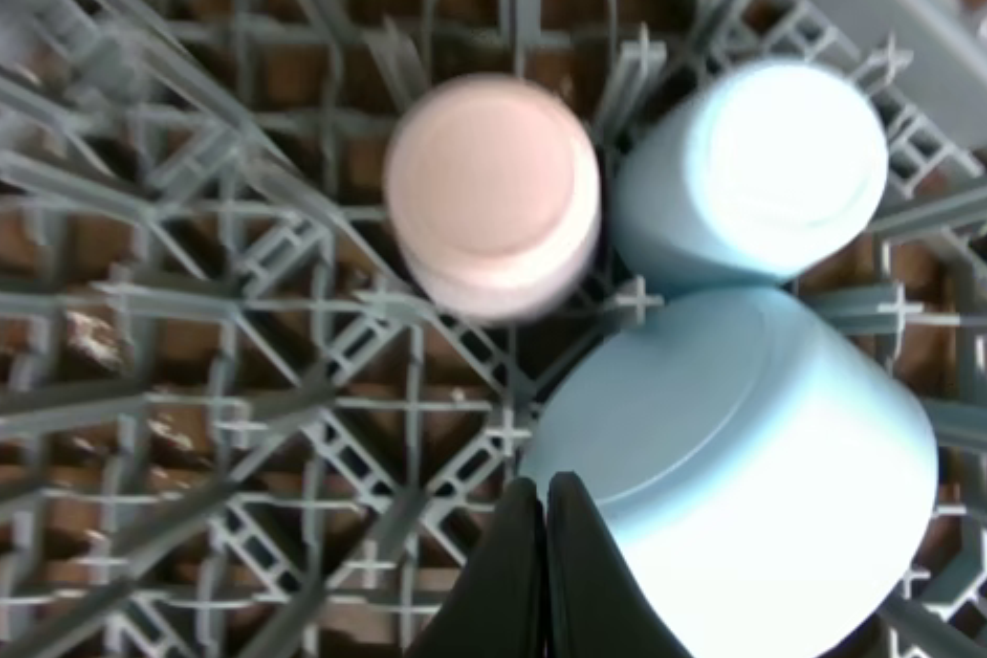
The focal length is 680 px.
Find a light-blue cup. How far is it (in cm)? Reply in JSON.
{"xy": [742, 441], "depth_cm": 15.2}
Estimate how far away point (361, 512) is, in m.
0.271
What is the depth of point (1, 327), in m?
0.275
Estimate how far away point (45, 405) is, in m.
0.217
